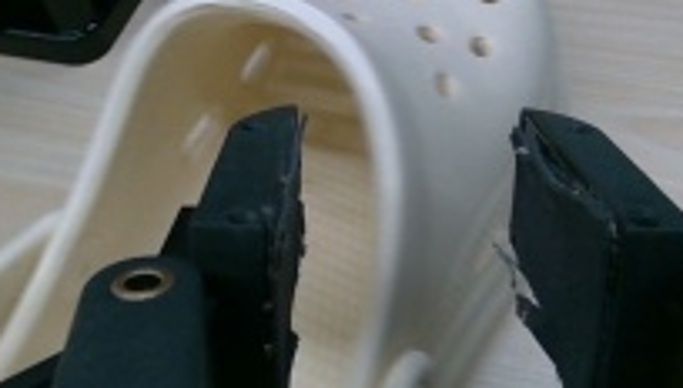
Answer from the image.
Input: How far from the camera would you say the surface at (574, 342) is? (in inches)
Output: 3.3
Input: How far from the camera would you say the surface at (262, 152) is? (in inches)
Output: 3.5
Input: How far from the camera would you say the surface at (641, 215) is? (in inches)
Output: 2.9
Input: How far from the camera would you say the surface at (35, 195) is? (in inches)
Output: 9.7
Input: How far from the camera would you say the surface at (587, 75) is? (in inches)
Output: 10.4
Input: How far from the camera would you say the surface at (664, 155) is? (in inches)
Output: 9.5
